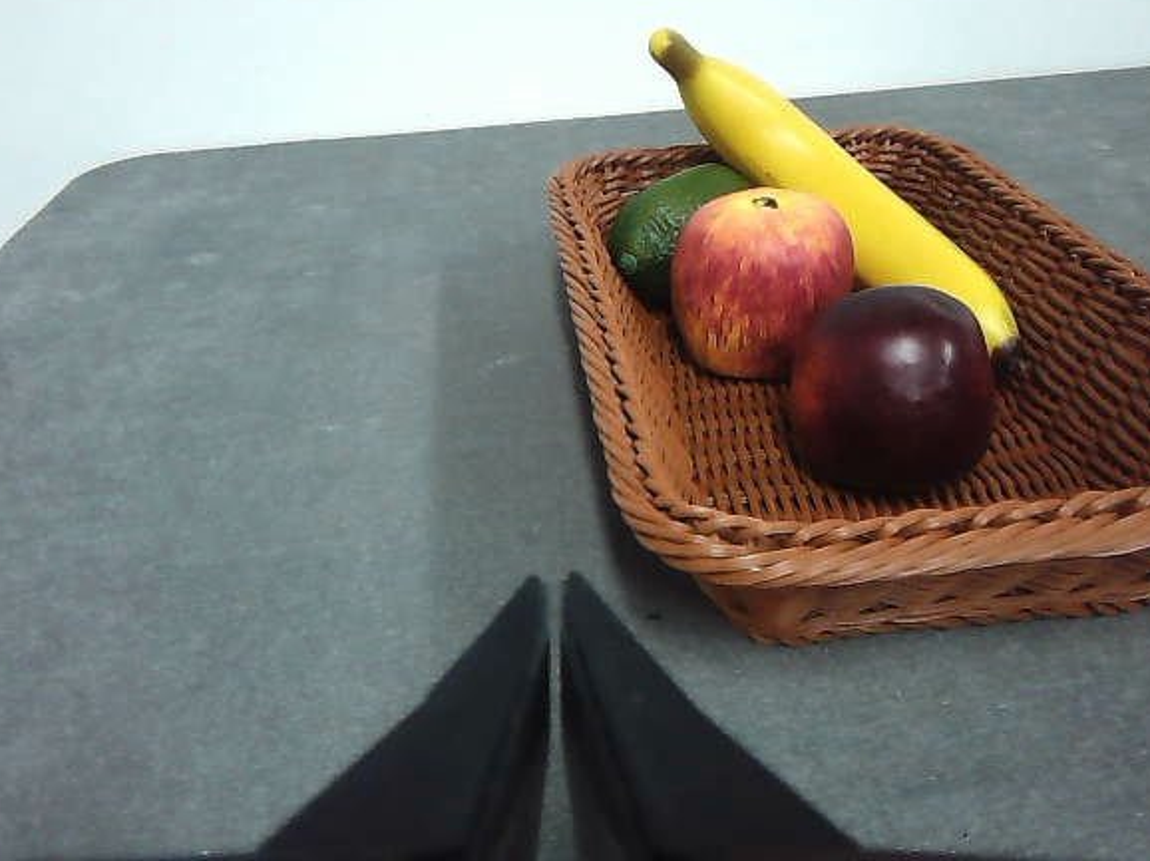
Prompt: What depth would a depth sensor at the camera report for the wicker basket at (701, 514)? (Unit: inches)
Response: 8.5 in.

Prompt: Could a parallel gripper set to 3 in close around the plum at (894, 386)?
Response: Yes.

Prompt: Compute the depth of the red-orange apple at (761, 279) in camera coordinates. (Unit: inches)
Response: About 12.7 in.

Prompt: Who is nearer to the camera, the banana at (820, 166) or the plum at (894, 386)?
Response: Going with the plum.

